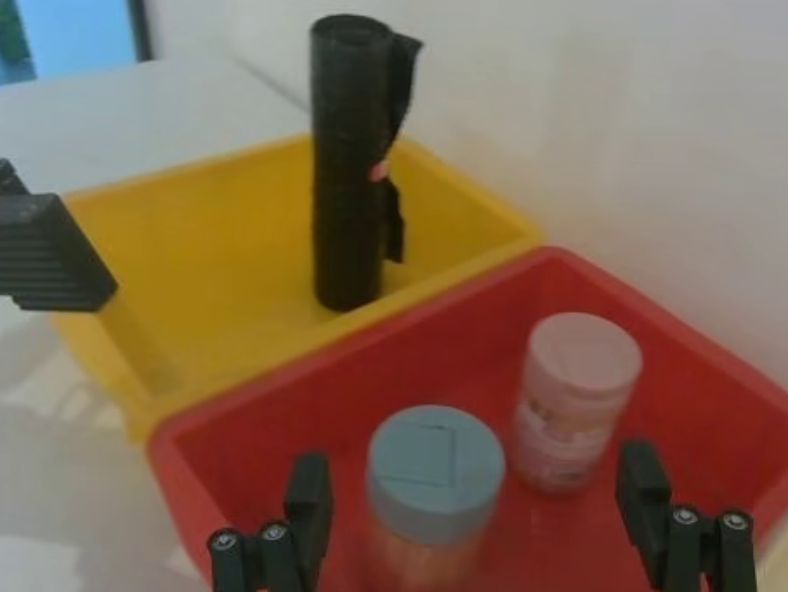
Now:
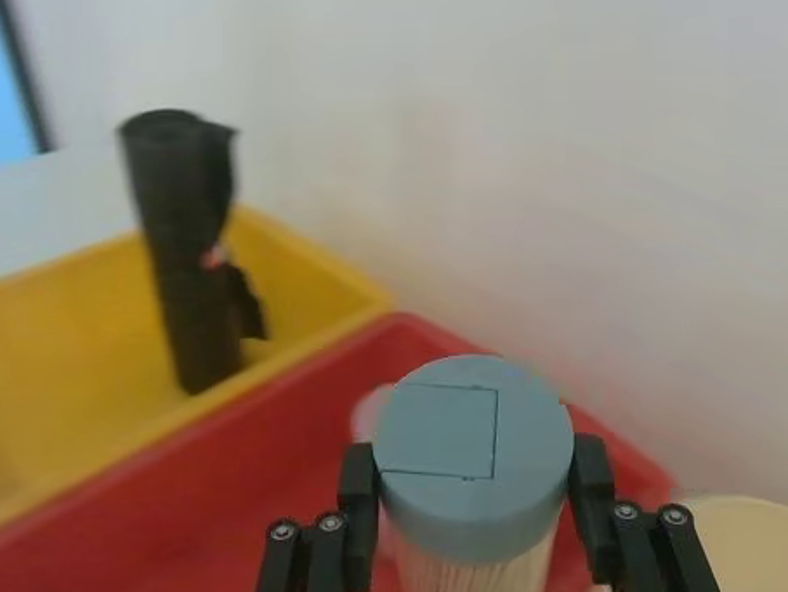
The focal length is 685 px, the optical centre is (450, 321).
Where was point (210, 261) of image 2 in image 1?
[377, 174]
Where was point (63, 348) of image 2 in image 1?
[203, 249]
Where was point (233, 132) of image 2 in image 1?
[419, 45]
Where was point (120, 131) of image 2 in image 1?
[310, 30]
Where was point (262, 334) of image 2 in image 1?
[400, 259]
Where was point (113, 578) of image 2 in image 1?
[274, 472]
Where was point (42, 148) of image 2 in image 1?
[145, 56]
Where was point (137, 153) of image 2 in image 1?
[327, 54]
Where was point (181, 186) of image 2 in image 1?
[367, 93]
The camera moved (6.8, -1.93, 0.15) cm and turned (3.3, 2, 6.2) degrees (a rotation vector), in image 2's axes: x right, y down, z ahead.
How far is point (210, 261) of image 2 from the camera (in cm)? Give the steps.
Same point in image 1: (377, 174)
Lens distortion: small
Without the rotation = (377, 174) rotated by (-3.3, -2, -6.2) degrees = (340, 224)
Parallax in x = 340 - 210 = 130 px
Pixels from centre = 340 - 450 = -110 px
Depth = (focal length * move right - pixels from centre * move ahead) / parallax = (685 * 6.8 - (-110) * 0.15) / 130 = (4658 - (-16.5)) / 130 = 4674.5 / 130 = 36.0 cm
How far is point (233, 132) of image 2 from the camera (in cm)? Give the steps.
Same point in image 1: (419, 45)
Lens distortion: small
Without the rotation = (419, 45) rotated by (-3.3, -2, -6.2) degrees = (369, 95)
Parallax in x = 369 - 233 = 136 px
Pixels from centre = 369 - 450 = -81 px
Depth = (focal length * move right - pixels from centre * move ahead) / parallax = (685 * 6.8 - (-81) * 0.15) / 136 = (4658 - (-12.15)) / 136 = 4670.15 / 136 = 34.3 cm
